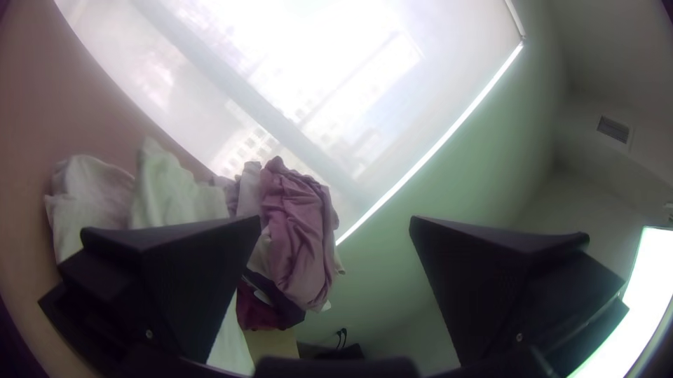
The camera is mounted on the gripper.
The spot at (163, 137) has a depth from the camera of 17.1 inches.
The camera depth at the spot at (284, 318) is 11.3 inches.
The distance between the camera and the white cloth located at (179, 196) comes out to 8.8 inches.
The distance between the lens and the spot at (434, 182) is 34.3 inches.
Seen from the camera, the spot at (157, 35) lies at a depth of 18.5 inches.
By my estimate, the spot at (255, 180) is 16.5 inches from the camera.
In camera coordinates, the spot at (236, 308) has a depth of 9.6 inches.
Going straight from the spot at (255, 180) to the white cloth located at (179, 196) covers 7.7 inches.
